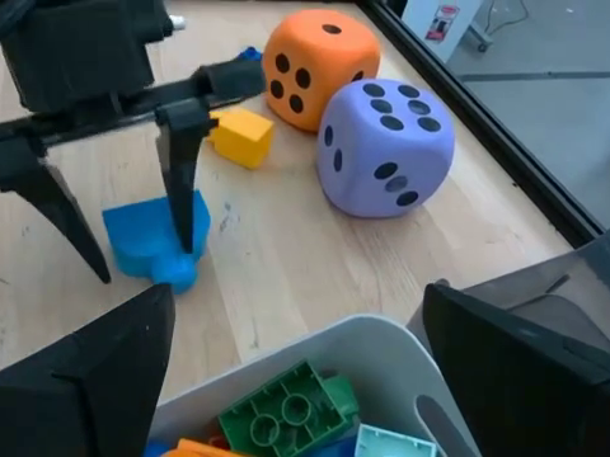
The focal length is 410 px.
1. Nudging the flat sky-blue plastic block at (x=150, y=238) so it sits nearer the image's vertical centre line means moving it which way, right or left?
right
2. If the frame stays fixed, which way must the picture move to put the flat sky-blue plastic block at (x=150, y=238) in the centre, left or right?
right
